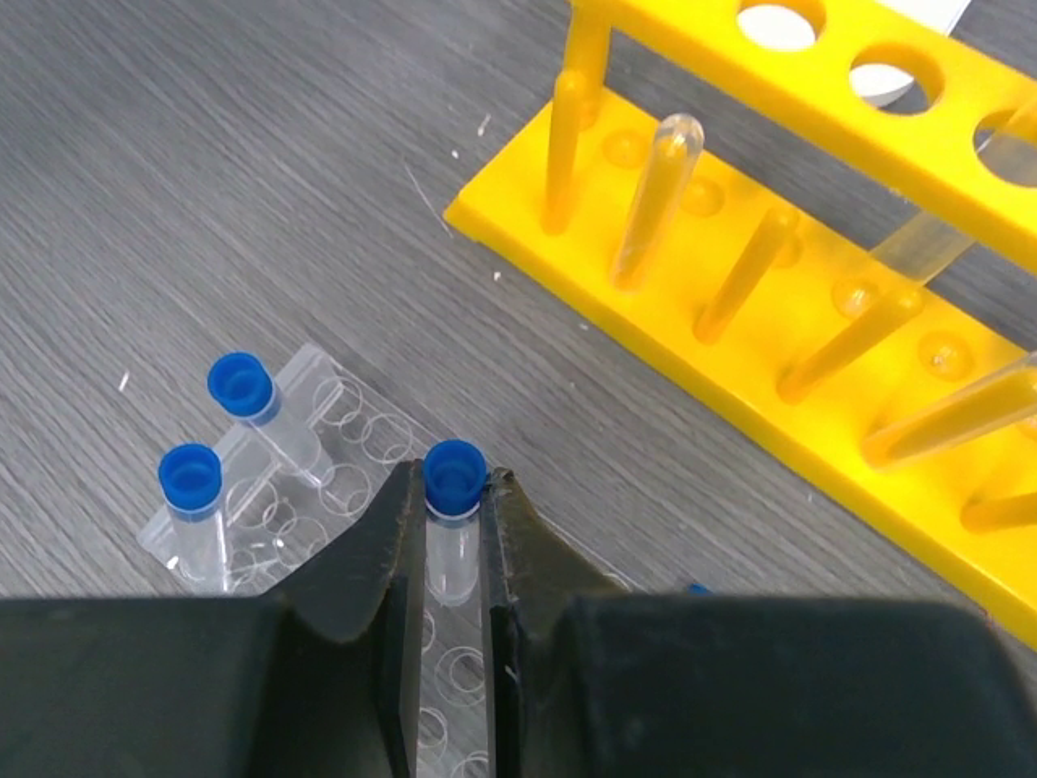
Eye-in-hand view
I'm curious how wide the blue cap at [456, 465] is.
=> 1.2 cm
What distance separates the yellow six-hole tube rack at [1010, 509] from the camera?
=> 18.8 cm
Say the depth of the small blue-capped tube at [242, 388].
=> 15.5 cm
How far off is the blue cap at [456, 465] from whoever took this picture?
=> 13.6 cm
